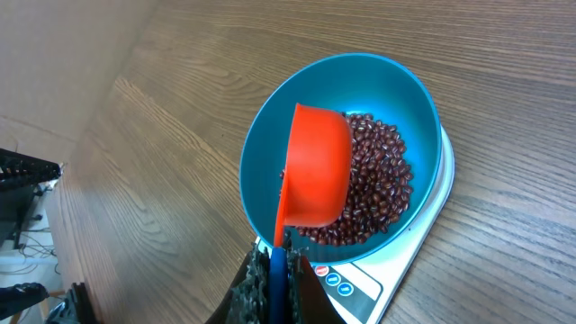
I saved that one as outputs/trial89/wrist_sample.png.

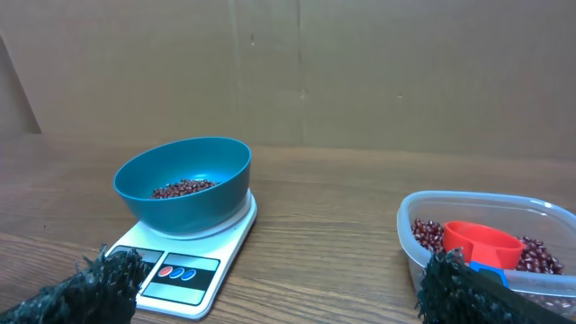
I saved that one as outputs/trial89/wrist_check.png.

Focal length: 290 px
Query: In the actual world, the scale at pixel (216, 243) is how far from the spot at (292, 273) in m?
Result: Around 0.096 metres
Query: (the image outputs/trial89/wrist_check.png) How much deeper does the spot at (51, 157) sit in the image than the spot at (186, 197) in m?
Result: Around 0.405 metres
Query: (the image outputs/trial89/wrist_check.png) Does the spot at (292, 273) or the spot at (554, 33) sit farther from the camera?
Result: The spot at (554, 33)
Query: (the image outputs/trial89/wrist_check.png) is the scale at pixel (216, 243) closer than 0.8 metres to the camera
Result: Yep
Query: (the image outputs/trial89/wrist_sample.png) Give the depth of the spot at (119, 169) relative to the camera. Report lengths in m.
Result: Around 0.629 metres
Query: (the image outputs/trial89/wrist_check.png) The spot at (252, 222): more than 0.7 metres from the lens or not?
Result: Nope
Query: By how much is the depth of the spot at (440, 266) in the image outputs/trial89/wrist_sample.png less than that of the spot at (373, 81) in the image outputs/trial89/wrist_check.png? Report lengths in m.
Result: 0.318 metres
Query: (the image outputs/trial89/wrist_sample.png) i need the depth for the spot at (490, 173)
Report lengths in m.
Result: Around 0.244 metres
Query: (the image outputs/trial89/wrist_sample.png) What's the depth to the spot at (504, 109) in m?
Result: Around 0.253 metres
